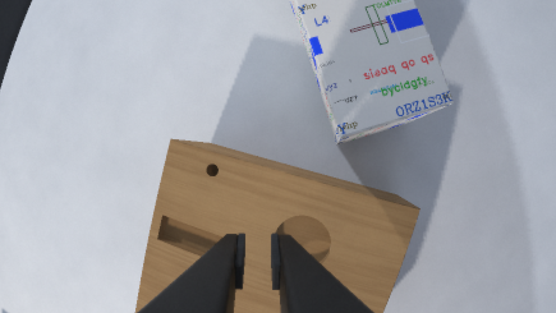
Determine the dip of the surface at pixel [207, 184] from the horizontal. About 0 deg.
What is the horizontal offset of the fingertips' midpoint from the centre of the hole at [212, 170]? About 4 cm.
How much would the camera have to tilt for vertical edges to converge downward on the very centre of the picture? About 9 deg.
